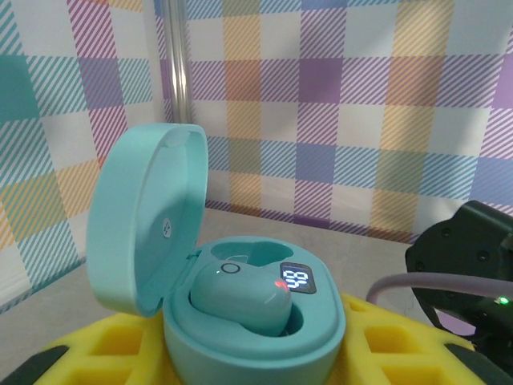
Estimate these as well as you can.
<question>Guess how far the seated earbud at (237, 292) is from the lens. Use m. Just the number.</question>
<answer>0.061</answer>
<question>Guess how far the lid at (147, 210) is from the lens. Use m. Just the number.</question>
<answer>0.072</answer>
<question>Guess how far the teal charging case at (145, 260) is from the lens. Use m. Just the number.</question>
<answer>0.071</answer>
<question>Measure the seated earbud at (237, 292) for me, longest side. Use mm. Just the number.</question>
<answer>20</answer>
